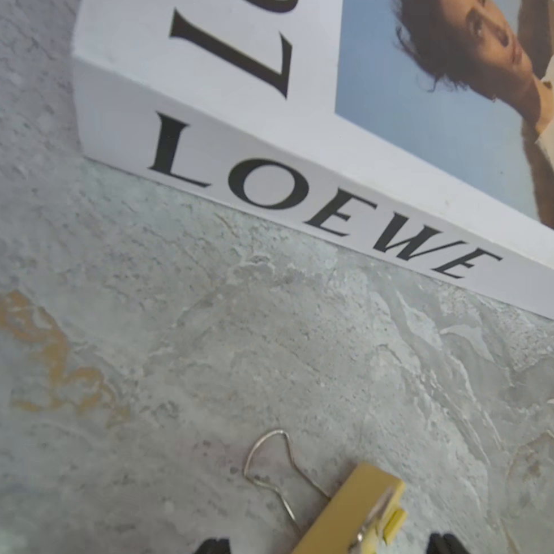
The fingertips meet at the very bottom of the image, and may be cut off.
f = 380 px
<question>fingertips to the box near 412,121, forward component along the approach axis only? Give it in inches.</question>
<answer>Close to 3.4 inches.</answer>
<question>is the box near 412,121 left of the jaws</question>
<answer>no</answer>
